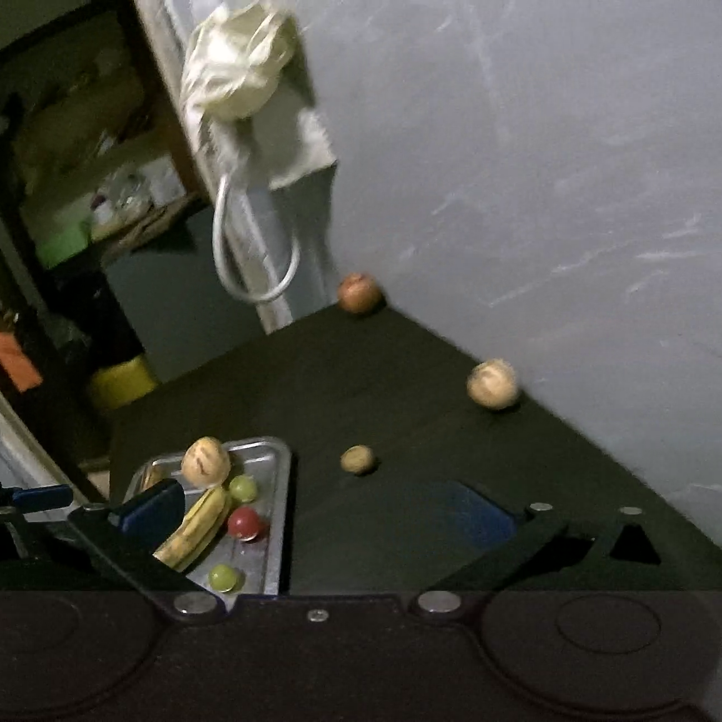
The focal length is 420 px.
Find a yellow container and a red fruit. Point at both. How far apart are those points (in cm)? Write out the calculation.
Yellow container: at (114, 387), depth ≈ 172.7 cm
Red fruit: at (244, 525), depth ≈ 35.9 cm
Difference in the image plane ≈ 87.1 cm
Depth difference = 172.7 − 35.9 = 136.8 cm
Straight-line distance = √(difference in the image plane² + depth difference²) = √(87.1² + 136.8²) = 162.2 cm
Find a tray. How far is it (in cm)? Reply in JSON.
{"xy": [265, 457], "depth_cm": 45.6}
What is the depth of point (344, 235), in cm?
68.6
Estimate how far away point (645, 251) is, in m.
0.206
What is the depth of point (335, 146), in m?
0.536
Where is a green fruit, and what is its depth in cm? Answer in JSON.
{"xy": [244, 490], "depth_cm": 40.5}
